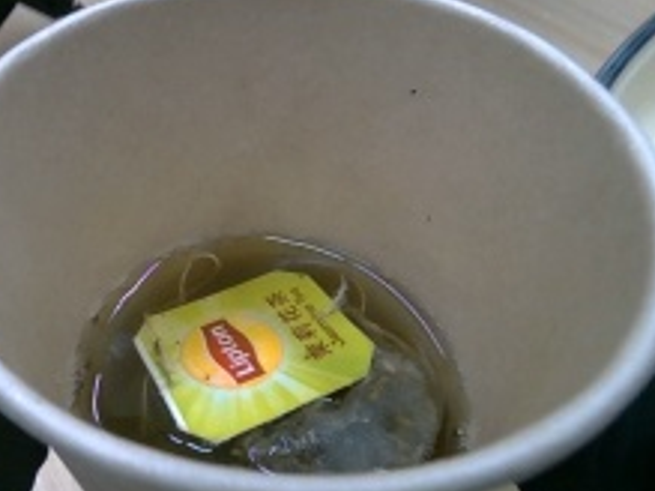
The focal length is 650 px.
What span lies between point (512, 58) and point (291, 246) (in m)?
0.059

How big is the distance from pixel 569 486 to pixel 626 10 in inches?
18.86

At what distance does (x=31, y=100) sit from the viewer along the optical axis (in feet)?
0.252

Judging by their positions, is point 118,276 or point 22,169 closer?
point 22,169

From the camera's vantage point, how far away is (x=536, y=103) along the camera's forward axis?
8.8cm

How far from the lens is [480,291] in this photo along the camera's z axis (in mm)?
103

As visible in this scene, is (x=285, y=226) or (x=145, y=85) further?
(x=285, y=226)

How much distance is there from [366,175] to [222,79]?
0.102 feet

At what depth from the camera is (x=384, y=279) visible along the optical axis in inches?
5.02

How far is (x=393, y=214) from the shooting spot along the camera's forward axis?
0.118 meters

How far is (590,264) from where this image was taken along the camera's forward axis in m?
0.082

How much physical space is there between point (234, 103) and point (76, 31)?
30mm

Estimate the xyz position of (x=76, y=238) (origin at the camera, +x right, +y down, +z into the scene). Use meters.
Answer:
(-0.038, -0.001, 0.093)

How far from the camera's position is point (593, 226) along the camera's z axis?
0.082 meters

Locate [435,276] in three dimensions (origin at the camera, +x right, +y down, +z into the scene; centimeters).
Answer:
(1.7, 0.5, 11.4)

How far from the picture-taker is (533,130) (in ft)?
0.295

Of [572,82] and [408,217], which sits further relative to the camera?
[408,217]

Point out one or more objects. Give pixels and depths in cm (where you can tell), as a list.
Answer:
- yellow-tagged tea bag (252,351)
- cup (291,160): 11.8 cm
